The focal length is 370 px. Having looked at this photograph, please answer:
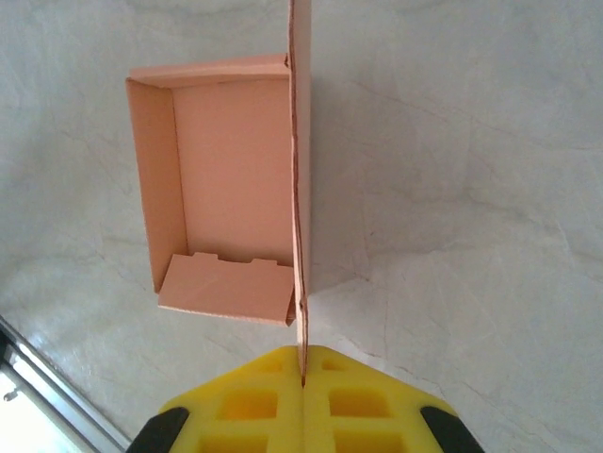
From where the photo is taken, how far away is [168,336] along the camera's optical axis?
0.320 m

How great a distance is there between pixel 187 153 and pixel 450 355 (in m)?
0.228

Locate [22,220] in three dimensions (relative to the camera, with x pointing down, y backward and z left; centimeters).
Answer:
(-0.7, -36.1, 27.1)

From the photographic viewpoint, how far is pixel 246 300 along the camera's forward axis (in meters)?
0.244

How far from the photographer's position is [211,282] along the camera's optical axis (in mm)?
259

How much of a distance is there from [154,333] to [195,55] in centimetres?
23.1

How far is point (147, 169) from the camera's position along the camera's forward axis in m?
0.246

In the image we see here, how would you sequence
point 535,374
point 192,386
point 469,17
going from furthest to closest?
point 192,386 > point 535,374 > point 469,17

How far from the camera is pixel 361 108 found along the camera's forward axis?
23.1cm

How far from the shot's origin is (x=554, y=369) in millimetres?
218

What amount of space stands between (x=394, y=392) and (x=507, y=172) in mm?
184

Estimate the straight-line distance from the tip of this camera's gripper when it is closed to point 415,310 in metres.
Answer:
0.167

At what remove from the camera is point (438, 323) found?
0.237m

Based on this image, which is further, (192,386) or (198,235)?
(192,386)

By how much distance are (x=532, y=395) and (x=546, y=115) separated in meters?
0.166

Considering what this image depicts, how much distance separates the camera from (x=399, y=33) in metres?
0.215

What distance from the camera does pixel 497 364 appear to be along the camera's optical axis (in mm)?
229

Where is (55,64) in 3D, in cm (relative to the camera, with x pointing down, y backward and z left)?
(-13.8, -31.1, 20.5)

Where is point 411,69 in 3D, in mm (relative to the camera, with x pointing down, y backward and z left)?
(-93, -217, -67)

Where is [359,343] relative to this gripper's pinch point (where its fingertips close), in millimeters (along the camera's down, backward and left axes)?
(46, -166, -42)

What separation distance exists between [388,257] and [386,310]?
3.7 centimetres

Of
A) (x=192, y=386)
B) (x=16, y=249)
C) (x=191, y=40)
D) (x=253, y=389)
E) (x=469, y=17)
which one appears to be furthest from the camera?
(x=16, y=249)

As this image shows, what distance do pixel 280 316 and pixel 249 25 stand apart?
7.58 inches

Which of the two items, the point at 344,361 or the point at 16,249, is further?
the point at 16,249

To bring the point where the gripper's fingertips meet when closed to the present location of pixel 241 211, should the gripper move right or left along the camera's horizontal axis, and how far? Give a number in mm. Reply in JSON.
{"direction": "left", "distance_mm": 42}

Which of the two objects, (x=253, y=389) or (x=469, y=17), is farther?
(x=469, y=17)

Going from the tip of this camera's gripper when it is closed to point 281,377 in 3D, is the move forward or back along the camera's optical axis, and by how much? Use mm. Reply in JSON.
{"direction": "back", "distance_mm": 17}
